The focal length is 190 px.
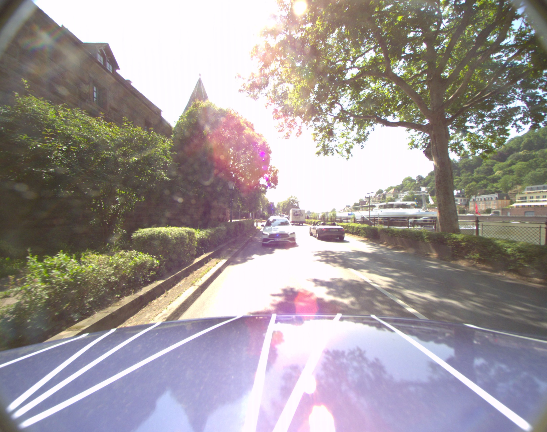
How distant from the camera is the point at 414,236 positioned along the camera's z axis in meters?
8.54

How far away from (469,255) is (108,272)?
9391 millimetres

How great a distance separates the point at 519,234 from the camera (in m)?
8.02

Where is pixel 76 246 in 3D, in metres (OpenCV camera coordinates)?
(-8.05, 1.17, 7.80)

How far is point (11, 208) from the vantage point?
20.9ft

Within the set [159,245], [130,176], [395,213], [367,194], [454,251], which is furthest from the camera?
[395,213]

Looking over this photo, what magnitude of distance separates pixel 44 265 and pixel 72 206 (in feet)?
13.7

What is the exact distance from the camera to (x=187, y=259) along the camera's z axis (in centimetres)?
504

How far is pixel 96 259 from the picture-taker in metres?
6.62

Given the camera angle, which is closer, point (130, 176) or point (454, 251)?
point (454, 251)

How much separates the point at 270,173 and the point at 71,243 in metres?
13.4

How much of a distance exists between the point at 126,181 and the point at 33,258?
338cm

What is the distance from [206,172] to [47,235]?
767 cm

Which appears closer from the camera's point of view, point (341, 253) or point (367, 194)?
point (341, 253)

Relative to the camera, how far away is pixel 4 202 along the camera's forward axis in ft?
20.3

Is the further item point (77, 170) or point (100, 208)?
point (100, 208)

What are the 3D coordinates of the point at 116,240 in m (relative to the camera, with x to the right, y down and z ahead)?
(-7.00, 0.98, 8.48)

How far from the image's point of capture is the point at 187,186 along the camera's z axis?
1221 cm

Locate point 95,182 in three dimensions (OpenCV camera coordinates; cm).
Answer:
(-549, -108, 590)

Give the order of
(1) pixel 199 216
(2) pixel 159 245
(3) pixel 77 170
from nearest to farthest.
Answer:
(2) pixel 159 245, (3) pixel 77 170, (1) pixel 199 216

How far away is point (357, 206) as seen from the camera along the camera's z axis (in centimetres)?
4755

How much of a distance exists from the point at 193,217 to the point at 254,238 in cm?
1026

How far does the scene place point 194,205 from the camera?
21.7 meters
